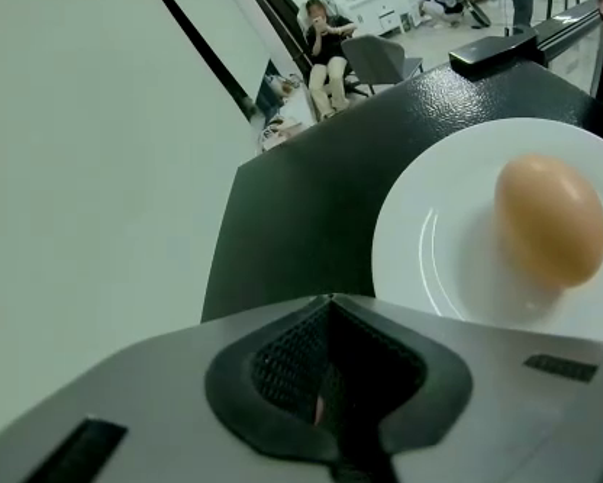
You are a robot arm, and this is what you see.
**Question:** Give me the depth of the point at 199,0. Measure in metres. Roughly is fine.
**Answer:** 0.94 metres

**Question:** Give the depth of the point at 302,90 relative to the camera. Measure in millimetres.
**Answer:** 2071 millimetres

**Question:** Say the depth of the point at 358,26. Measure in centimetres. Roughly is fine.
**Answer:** 246 centimetres

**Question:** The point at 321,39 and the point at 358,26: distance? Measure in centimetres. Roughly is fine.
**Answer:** 188 centimetres

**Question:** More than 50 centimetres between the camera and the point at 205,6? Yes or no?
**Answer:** Yes

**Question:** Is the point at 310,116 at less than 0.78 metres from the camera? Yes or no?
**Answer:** No

